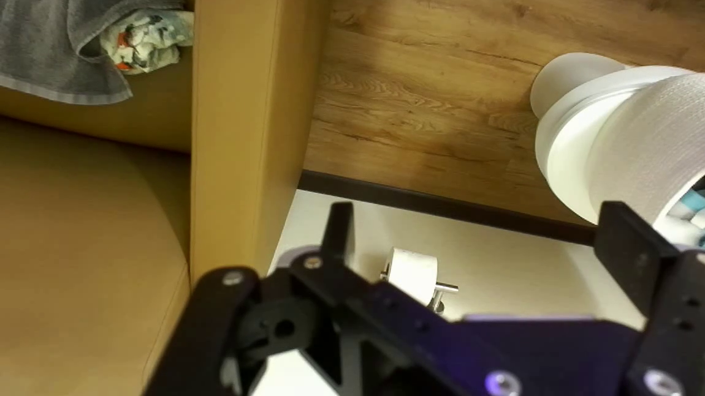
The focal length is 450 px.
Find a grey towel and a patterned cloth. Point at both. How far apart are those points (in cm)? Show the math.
Grey towel: at (62, 34), depth: about 68.0 cm
Patterned cloth: at (146, 41), depth: about 70.7 cm
Offset across the image: about 11.3 cm
Depth offset = 70.7 - 68.0 = 2.7 cm
Straight-line distance = sqrt(offset across the image^2 + depth offset^2) = sqrt(11.3^2 + 2.7^2) = 11.6 cm
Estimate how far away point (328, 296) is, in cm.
10.1
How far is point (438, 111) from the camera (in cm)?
136.9
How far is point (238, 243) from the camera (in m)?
0.735
